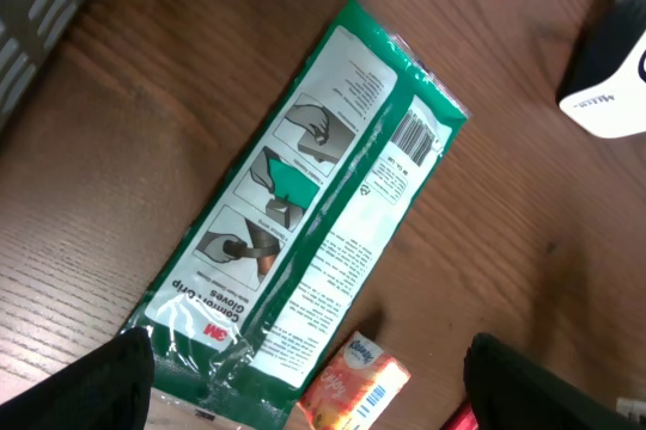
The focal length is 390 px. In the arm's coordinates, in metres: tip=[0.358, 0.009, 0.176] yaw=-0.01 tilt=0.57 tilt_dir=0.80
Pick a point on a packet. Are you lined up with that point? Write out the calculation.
Packet: pixel (254, 290)
Going straight down, the gripper lands at: (203, 252)
Gap right in the picture ≈ 0.034 m
Gap up in the picture ≈ -0.028 m
Picture right, in the arm's axes = (cos(yaw), sin(yaw)) = (cos(-0.01), sin(-0.01)) = (1.000, -0.010)
Picture up, in the arm's axes = (-sin(yaw), cos(yaw)) = (0.010, 1.000)
Move = gap right · picture right + gap up · picture up = 0.034 · (1.000, -0.010) + (-0.028) · (0.010, 1.000) = (0.034, -0.028) m
Goal = tip + move = (0.358, 0.009) + (0.034, -0.028) = (0.392, -0.019) m
Distance to move = √(0.034² + (-0.028)²) = 0.044 m
Lined up (within 0.02 m)? 0.044 ≥ 0.02, so no
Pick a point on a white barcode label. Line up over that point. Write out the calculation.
White barcode label: pixel (413, 136)
Going straight down, the gripper lands at: (203, 252)
Gap right in the picture ≈ 0.161 m
Gap up in the picture ≈ 0.085 m
Picture right, in the arm's axes = (cos(yaw), sin(yaw)) = (cos(-0.01), sin(-0.01)) = (1.000, -0.010)
Picture up, in the arm's axes = (-sin(yaw), cos(yaw)) = (0.010, 1.000)
Move = gap right · picture right + gap up · picture up = 0.161 · (1.000, -0.010) + 0.085 · (0.010, 1.000) = (0.162, 0.083) m
Goal = tip + move = (0.358, 0.009) + (0.162, 0.083) = (0.520, 0.092) m
Distance to move = √(0.162² + 0.083²) = 0.182 m
Lined up before the move (within 0.02 m)? 0.182 ≥ 0.02, so no
